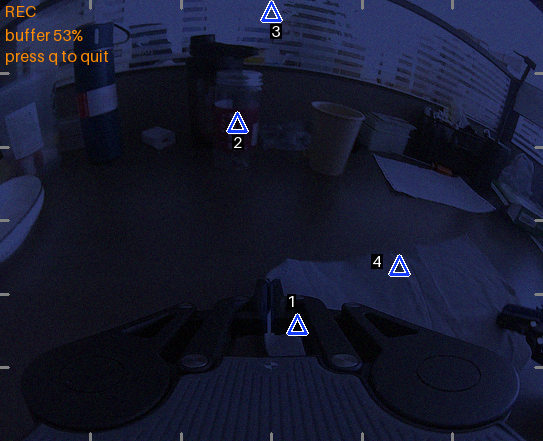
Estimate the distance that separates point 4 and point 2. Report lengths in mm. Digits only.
249
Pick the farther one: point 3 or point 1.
point 3
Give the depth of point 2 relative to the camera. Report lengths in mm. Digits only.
295
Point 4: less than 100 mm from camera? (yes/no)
No
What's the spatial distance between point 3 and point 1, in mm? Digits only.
484
